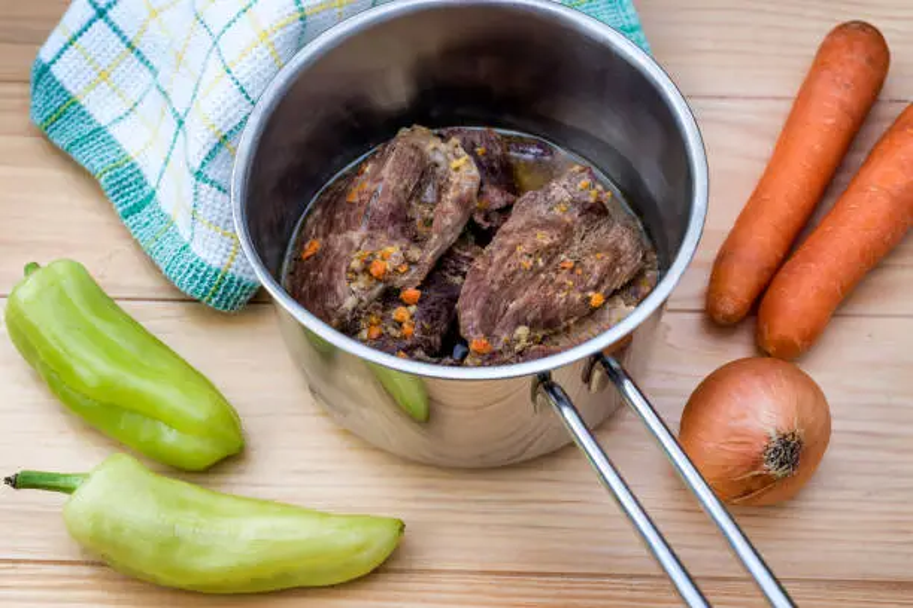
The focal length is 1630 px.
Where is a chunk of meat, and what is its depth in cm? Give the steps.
Pixel: (384, 224)
Edges: (303, 304), (461, 148)
Size in the image = sqrt((461 - 303)^2 + (304 - 148)^2) = 222 px
True size: about 10.5 cm
Depth = focal length * true size / size in the image = 1630 * 10.5 / 222 = 77.1 cm
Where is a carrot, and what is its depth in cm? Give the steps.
Pixel: (798, 167)
Edges: (718, 322), (873, 27)
Size in the image = sqrt((873 - 718)^2 + (322 - 27)^2) = 333 px
True size: about 16.9 cm
Depth = focal length * true size / size in the image = 1630 * 16.9 / 333 = 82.7 cm
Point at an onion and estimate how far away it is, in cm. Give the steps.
Pixel: (757, 429)
Edges: (707, 482), (807, 374)
Size in the image = sqrt((807 - 707)^2 + (482 - 374)^2) = 147 px
True size: about 6.5 cm
Depth = focal length * true size / size in the image = 1630 * 6.5 / 147 = 72.1 cm
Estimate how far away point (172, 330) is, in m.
0.805
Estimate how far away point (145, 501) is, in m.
0.709
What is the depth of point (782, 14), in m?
0.911
